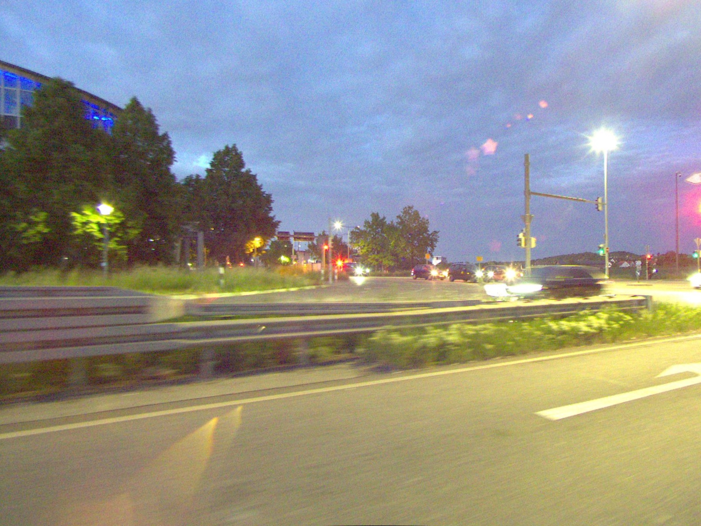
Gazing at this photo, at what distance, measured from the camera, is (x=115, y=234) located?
84.5ft

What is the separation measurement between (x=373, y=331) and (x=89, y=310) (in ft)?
12.2

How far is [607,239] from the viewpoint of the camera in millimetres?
34230

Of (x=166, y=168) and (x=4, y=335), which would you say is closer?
(x=4, y=335)

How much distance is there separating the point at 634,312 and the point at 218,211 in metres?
39.0

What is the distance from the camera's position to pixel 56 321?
4.68 meters

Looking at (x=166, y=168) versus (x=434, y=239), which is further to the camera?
(x=434, y=239)

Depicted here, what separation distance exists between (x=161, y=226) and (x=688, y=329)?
1248 inches

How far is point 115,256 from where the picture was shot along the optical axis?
25614 mm

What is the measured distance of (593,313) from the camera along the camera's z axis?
9268 mm

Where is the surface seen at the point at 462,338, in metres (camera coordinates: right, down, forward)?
(1.85, 1.19, 6.97)

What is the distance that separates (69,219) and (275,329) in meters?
22.8

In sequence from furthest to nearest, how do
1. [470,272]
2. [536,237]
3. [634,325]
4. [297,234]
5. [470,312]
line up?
1. [297,234]
2. [470,272]
3. [536,237]
4. [634,325]
5. [470,312]

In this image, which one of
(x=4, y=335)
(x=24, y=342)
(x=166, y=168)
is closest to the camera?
(x=24, y=342)

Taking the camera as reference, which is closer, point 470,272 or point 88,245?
point 88,245

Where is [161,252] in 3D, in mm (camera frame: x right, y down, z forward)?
(-13313, -687, 31484)

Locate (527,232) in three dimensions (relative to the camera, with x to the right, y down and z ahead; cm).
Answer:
(1092, -184, 2593)

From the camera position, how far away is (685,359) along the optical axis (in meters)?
6.66

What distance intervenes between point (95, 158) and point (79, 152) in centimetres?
106

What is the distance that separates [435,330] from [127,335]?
14.7 ft

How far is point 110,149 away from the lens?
27.0 meters

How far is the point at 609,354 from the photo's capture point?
7068 mm

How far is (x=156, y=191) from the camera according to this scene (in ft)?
102
